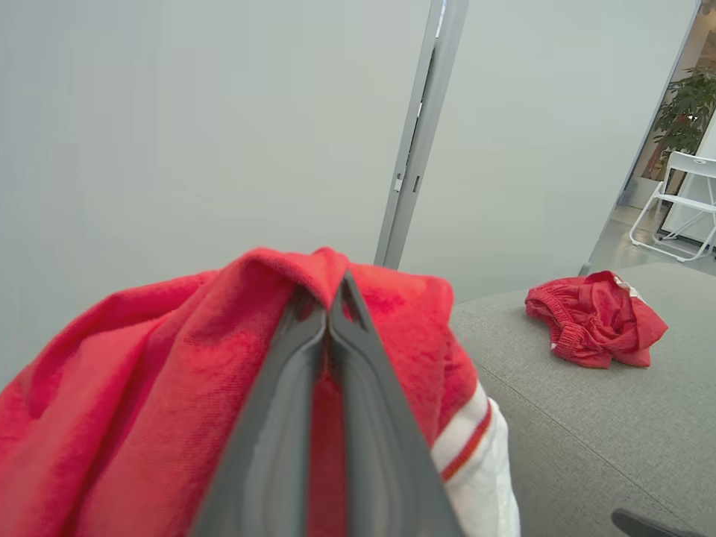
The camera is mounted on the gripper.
Question: Need the farther of the white folding chair at x=702, y=168 and pixel x=287, y=226 from the camera. Answer in a sentence.
Answer: The white folding chair at x=702, y=168 lies farther out.

Question: Which one is farther, camera-wise: pixel x=19, y=134 or pixel x=638, y=341? Answer in a sentence.
Answer: Pixel x=638, y=341 is the more distant one.

Question: Estimate how far from the lens pixel x=271, y=160 is. (in mm) Tell me briefly.
Answer: Maybe 568 mm.

Question: Depth of pixel x=174, y=371 from the viewer? (in mm) Answer in a sentence.
Answer: It's 82 mm away.

